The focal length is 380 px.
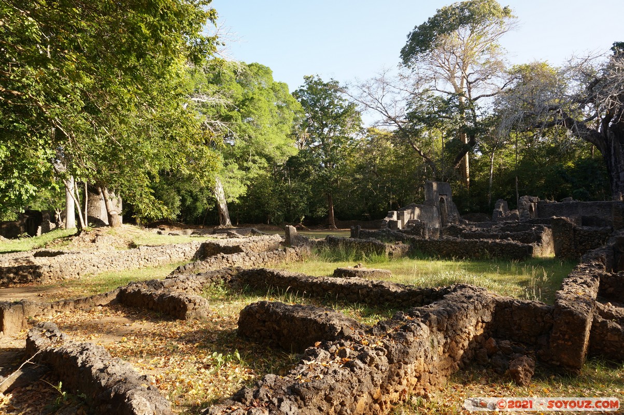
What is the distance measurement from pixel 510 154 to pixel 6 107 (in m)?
38.4

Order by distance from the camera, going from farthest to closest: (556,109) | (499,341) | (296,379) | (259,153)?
(259,153) > (556,109) > (499,341) > (296,379)

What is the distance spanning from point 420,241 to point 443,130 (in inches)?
880

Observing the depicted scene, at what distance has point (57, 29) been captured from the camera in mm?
6859

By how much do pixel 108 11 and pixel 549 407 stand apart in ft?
29.7

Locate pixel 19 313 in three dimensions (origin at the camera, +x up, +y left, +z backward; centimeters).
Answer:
(-175, 487, -634)

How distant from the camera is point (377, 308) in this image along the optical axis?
21.7 ft

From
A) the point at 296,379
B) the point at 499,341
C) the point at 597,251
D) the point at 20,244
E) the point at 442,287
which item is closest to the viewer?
the point at 296,379

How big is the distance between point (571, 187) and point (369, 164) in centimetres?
1606

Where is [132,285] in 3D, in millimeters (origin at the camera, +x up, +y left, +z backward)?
(-1612, 3701, -7875)

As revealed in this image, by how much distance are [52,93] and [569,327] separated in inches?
359

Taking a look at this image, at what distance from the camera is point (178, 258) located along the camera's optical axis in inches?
539

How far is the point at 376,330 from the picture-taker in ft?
13.5

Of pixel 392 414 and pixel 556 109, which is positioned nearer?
pixel 392 414

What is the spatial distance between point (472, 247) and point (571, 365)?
804cm

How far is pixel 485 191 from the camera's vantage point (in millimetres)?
33562

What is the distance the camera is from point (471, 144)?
32406mm

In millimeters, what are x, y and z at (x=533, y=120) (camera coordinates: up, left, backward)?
(5971, -15204, -26203)

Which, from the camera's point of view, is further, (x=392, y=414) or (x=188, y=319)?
(x=188, y=319)

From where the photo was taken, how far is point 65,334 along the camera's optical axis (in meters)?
4.85

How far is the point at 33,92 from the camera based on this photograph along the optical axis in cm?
689

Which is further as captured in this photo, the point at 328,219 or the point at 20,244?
the point at 328,219

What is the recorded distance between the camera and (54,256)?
1309cm
